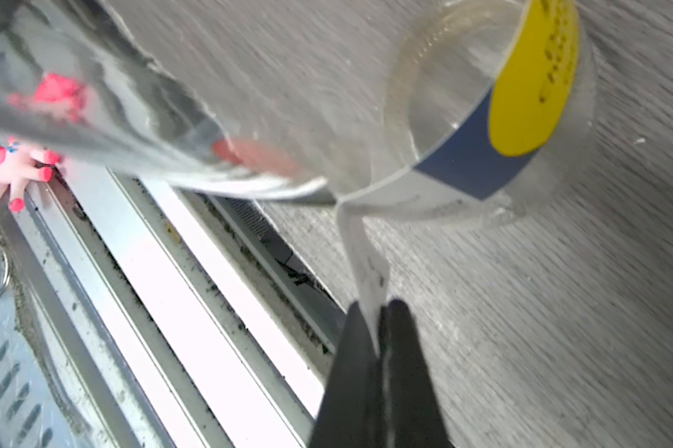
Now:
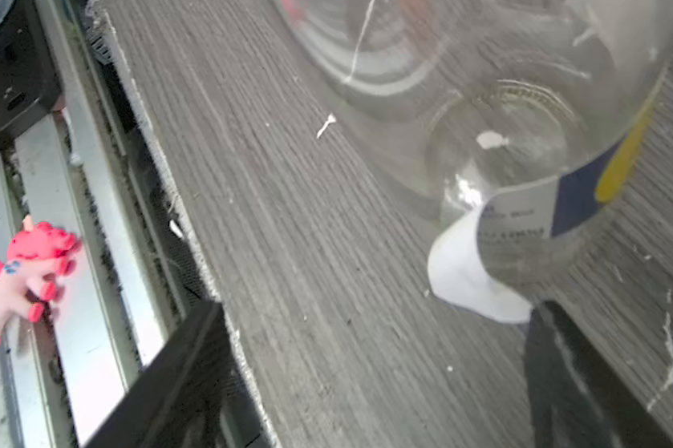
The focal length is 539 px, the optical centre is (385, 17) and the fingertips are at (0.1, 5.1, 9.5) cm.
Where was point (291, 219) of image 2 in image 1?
[230, 38]
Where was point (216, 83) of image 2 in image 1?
out of view
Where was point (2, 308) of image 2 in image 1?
[18, 179]
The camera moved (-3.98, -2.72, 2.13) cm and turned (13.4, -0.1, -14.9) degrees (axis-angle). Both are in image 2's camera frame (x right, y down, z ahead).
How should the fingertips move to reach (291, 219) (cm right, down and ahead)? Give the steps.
Match in image 1: (230, 38)
Lens distortion: small, but non-square pixels can throw off triangulation
Depth: about 21.0 cm
Right of the camera: about -3.6 cm
Down from the camera: about 7.3 cm
From the fingertips = (right, down, depth) - fingertips = (-3.6, 7.3, 21.0) - (0.1, 5.1, 9.5) = (-3.7, 2.2, 11.5) cm
Is that point where the fingertips would close? no
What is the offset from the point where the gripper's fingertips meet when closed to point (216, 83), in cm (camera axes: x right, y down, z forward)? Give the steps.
Match in image 1: out of view, so can't triangulate
Depth: about 25.7 cm
Right of the camera: about -8.0 cm
Down from the camera: about 2.9 cm
From the fingertips = (right, down, depth) - fingertips = (-8.0, 2.9, 25.7) - (0.1, 5.1, 9.5) = (-8.1, -2.2, 16.2) cm
Is that point where the fingertips would close? no
